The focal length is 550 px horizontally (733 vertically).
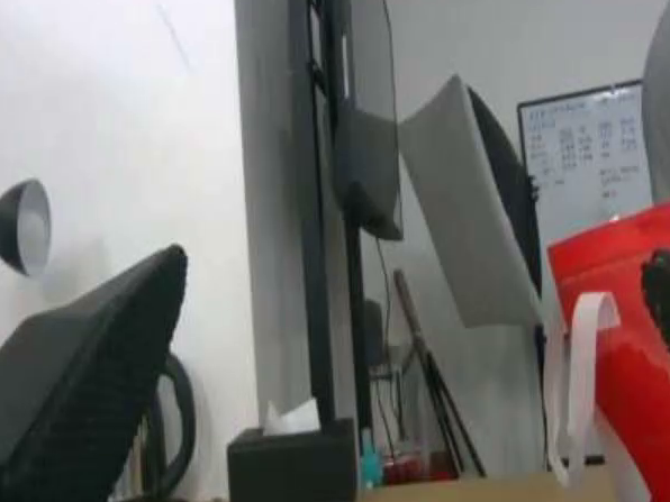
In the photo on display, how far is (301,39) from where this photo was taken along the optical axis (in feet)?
3.789

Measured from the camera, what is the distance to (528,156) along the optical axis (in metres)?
2.835

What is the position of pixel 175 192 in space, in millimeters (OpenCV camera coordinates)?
(-296, -82, 1048)

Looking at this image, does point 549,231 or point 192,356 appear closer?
point 192,356

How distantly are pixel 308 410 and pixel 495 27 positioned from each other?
2.791m

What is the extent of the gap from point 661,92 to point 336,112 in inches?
28.27

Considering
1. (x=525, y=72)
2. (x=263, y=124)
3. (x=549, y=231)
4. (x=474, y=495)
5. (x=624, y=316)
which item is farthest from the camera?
(x=525, y=72)

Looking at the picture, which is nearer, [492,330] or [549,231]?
[549,231]

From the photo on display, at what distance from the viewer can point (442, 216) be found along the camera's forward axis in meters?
2.064

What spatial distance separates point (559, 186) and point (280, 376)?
2.165 meters

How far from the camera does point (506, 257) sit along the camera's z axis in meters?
1.858

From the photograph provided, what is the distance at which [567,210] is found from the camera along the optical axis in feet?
9.101

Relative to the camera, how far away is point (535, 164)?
2824mm

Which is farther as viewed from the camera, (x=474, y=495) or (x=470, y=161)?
(x=470, y=161)

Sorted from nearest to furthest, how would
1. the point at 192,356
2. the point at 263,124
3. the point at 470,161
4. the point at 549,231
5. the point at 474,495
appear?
the point at 474,495, the point at 192,356, the point at 263,124, the point at 470,161, the point at 549,231

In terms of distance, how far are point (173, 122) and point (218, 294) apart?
0.860ft

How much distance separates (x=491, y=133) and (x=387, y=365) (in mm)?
762

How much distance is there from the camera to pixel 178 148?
3.450 feet

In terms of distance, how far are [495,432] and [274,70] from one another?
2.539 metres

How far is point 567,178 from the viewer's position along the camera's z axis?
2778 millimetres

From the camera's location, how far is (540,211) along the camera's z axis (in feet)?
9.218

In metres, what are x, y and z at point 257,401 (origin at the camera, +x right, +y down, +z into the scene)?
(-0.138, 0.207, 1.003)

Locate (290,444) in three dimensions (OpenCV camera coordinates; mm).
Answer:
(-69, 234, 878)
